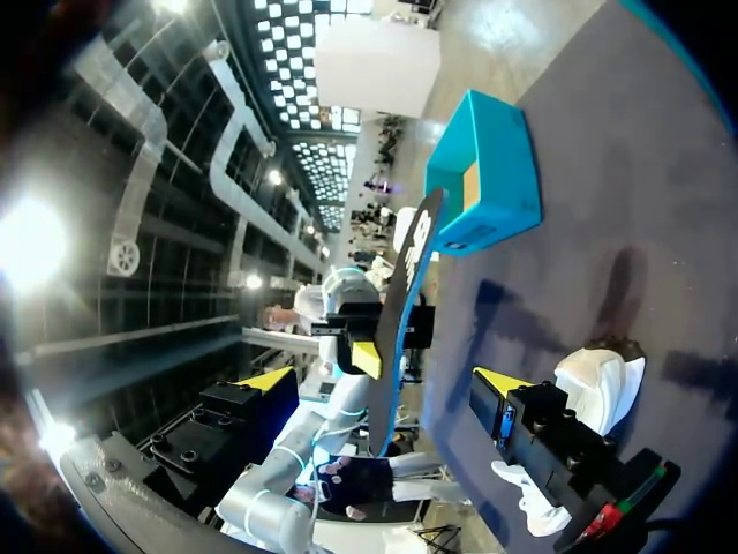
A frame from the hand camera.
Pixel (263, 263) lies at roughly 7.06 m from the camera.
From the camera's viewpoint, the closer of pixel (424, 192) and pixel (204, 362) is pixel (424, 192).
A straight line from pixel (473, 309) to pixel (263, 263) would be 7.68 m long.
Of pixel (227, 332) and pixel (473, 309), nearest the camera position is pixel (473, 309).
